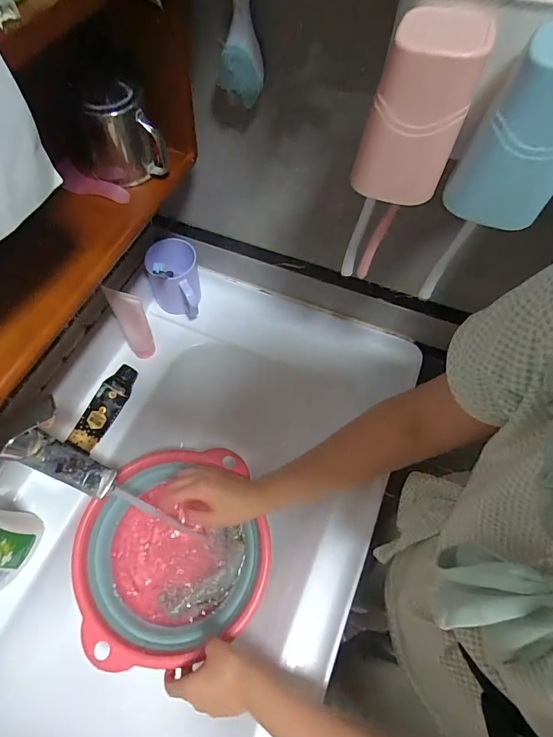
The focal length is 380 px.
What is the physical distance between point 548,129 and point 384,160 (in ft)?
0.301

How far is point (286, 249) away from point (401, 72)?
0.353m

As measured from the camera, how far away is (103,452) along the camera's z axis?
1.828ft

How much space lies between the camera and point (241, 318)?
2.227 feet

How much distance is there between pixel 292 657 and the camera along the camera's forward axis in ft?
1.471

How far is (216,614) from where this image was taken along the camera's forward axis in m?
0.528

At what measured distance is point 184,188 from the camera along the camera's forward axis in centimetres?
56.8

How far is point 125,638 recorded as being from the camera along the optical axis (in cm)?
47.2

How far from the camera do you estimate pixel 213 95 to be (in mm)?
419

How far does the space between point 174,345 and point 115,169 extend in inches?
11.80

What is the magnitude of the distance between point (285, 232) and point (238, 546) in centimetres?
47.7

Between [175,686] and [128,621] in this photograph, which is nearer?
[175,686]

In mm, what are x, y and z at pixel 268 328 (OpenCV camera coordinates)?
(-20, -70, 673)

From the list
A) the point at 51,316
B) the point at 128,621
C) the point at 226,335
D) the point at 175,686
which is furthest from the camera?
the point at 226,335

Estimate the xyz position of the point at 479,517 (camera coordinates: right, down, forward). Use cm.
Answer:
(15.9, 12.0, 32.6)

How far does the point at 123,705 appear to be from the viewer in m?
0.515

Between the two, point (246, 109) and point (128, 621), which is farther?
point (128, 621)

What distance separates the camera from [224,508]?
1.496 ft

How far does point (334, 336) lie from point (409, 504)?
11.34 inches

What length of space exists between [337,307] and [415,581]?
0.405 metres

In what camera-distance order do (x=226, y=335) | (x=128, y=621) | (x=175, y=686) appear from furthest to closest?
(x=226, y=335) > (x=128, y=621) > (x=175, y=686)

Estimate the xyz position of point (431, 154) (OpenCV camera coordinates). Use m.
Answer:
(0.102, -0.146, 0.278)

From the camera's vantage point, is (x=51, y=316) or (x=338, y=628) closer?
(x=51, y=316)
